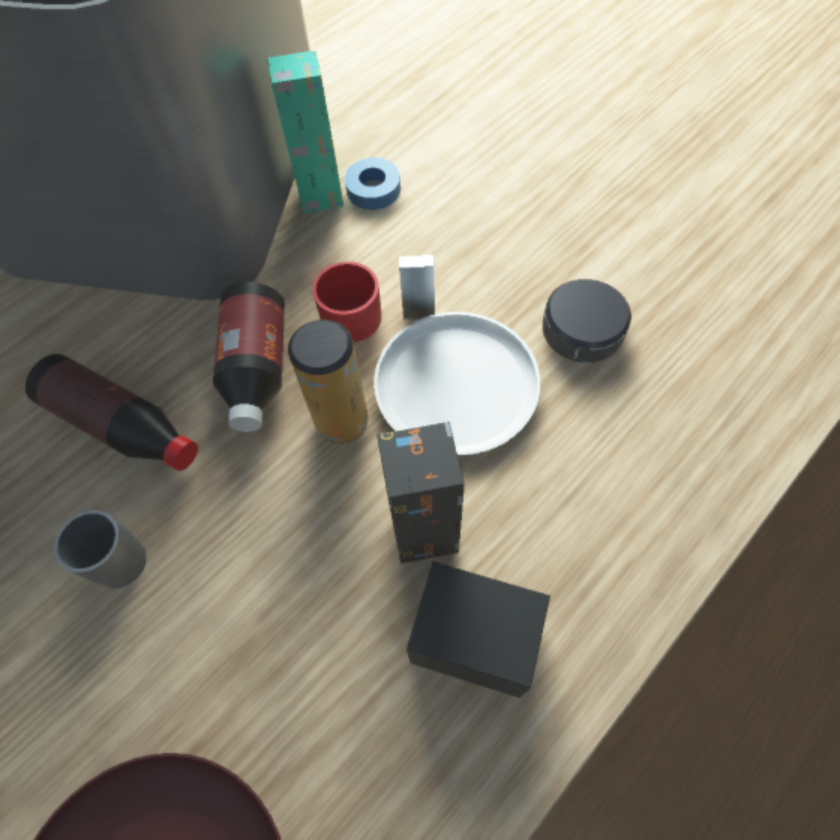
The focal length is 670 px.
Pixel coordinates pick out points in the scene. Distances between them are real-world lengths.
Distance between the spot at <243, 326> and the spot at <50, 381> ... 186 millimetres
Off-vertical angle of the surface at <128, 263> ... 0 degrees
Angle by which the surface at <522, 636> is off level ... 0 degrees
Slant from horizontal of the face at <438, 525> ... 90 degrees
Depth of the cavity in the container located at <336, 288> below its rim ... 48 millimetres
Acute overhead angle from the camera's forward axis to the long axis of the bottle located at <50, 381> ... 57 degrees
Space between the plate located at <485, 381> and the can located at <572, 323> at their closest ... 25 millimetres
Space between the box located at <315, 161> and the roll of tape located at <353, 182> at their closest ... 6 millimetres
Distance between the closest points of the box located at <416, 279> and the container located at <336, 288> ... 22 millimetres
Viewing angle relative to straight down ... 28 degrees
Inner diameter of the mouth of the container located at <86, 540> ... 46 millimetres
